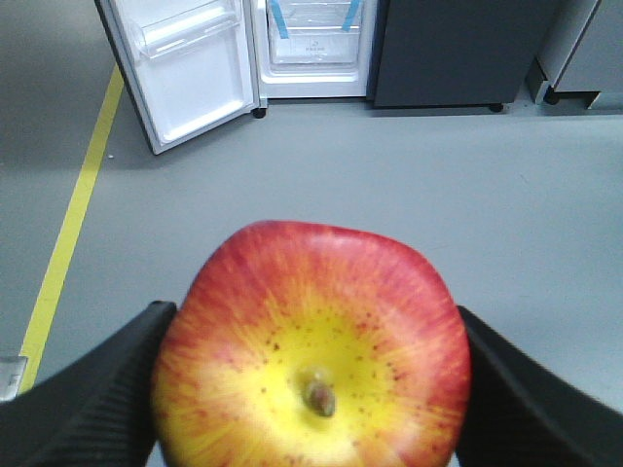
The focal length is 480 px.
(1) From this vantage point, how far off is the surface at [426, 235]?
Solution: 1.36 meters
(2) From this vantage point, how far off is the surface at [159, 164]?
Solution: 1.51 meters
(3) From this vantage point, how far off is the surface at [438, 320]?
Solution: 0.10 meters
